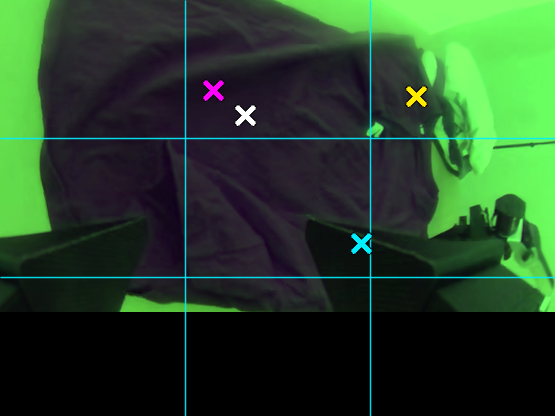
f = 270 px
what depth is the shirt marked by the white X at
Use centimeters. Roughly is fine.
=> Around 25 cm
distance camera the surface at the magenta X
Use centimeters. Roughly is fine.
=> Around 23 cm
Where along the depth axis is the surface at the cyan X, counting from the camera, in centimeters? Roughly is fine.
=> Around 7 cm
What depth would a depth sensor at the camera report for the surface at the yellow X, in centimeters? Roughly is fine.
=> Around 45 cm
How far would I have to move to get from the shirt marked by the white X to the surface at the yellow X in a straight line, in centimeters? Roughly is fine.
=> Around 36 cm
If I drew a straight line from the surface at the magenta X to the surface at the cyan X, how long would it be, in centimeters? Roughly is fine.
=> Around 20 cm
